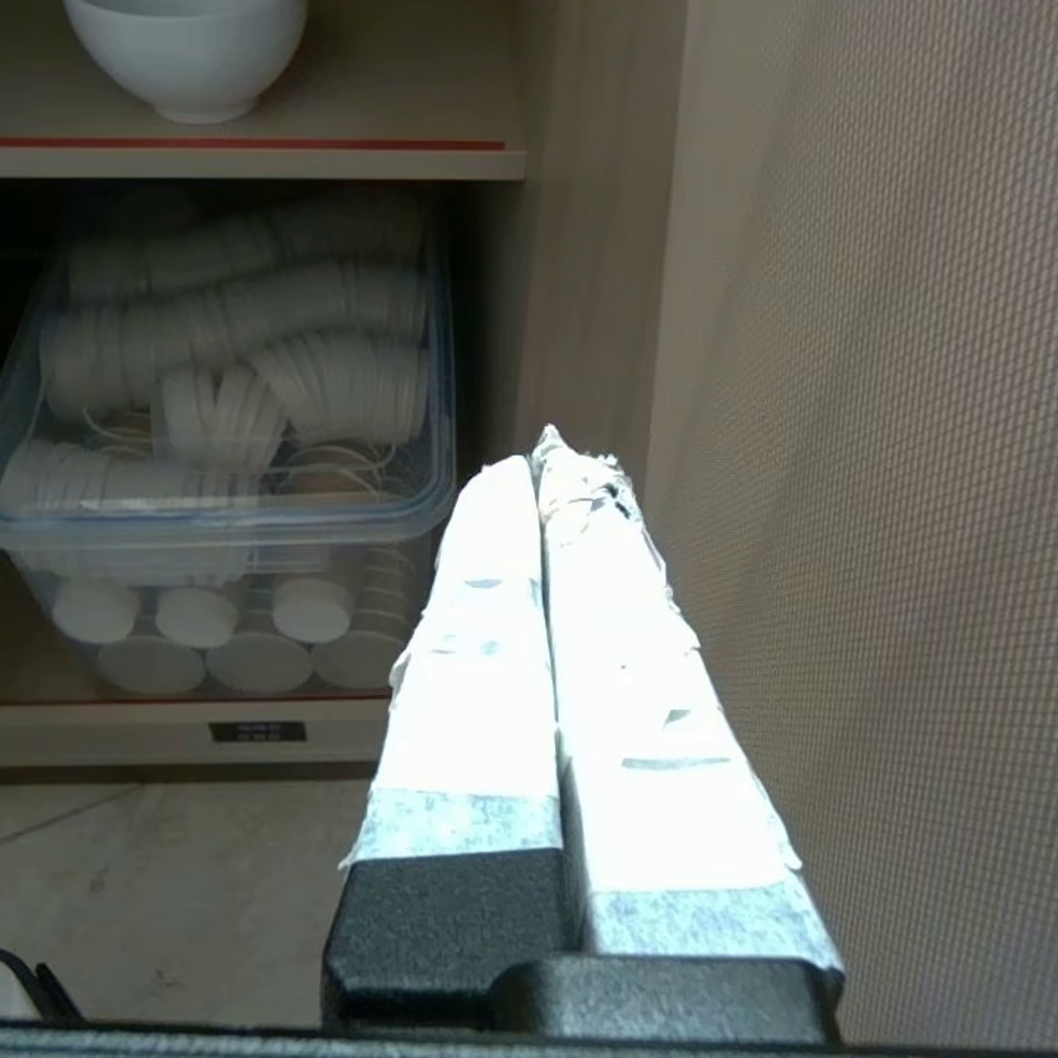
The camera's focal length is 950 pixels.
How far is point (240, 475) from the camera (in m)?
0.631
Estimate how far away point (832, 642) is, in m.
0.183
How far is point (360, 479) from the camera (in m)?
0.678
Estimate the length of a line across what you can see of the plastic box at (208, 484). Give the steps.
True span ≈ 31.7 cm
Endpoints: (203, 285), (215, 696)
Span in pixels = sqrt((215 - 203)^2 + (696 - 285)^2) = 411 px
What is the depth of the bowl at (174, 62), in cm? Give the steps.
True span ≈ 9.3 cm
Endpoints: (96, 62), (288, 62)
Span in pixels = 288 - 96 = 192 px
Distance from the camera = focal length * true span / span in pixels = 950 * 9.3 / 192 = 46.0 cm
